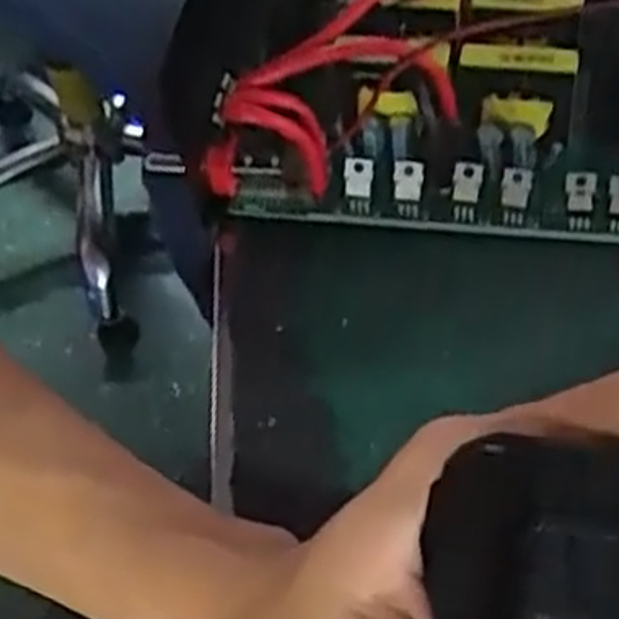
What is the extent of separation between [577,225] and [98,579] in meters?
0.201

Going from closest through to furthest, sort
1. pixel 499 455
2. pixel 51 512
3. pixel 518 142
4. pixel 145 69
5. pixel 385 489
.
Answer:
pixel 499 455
pixel 385 489
pixel 51 512
pixel 518 142
pixel 145 69

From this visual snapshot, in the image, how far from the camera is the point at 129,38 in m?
0.820

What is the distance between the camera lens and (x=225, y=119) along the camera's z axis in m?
0.361

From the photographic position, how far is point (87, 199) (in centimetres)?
136.8

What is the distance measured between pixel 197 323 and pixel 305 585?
1.113 meters

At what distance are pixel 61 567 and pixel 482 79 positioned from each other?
0.217 metres

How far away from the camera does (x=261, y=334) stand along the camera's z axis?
372 mm

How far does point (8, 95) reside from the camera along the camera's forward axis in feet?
5.155

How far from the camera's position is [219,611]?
0.769 feet

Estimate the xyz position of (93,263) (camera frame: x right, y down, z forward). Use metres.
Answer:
(-0.259, -0.053, 1.353)

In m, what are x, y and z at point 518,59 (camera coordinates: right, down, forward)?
(0.072, -0.085, 0.373)

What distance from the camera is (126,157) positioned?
1.452 metres

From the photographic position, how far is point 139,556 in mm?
259

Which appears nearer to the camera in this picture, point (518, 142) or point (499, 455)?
point (499, 455)

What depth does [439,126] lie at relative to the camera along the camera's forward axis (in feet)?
1.239

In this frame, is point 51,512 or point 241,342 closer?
point 51,512

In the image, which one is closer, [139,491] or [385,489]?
[385,489]

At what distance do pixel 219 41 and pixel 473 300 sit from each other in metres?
0.128

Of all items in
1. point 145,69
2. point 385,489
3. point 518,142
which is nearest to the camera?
point 385,489

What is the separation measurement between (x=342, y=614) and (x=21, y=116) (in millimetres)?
1516

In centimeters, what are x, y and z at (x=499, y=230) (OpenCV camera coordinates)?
(6.7, -2.7, 37.5)
